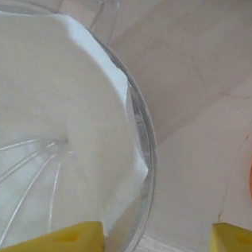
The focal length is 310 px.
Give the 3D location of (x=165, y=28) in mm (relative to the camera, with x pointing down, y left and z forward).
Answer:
(-82, -34, 260)

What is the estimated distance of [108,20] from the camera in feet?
0.86

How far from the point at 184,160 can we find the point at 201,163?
15 mm

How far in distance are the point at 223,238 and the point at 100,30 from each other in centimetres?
22.2

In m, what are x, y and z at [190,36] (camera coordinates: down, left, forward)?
(-0.075, -0.054, 0.259)

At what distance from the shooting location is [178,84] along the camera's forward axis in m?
0.26

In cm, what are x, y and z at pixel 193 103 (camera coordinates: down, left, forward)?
(-1.9, -5.8, 26.3)

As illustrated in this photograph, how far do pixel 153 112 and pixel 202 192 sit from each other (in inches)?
3.21

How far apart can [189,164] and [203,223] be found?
0.05m

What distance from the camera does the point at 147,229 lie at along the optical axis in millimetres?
275

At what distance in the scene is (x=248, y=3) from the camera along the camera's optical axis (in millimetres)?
252

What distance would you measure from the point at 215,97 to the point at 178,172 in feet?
0.23

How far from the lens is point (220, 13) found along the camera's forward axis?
0.837 feet

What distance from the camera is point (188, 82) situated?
0.26 meters

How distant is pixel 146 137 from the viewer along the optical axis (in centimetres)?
26.9

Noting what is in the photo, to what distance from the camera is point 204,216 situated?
0.27 metres

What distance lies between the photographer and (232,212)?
0.27 metres

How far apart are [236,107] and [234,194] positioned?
76 millimetres
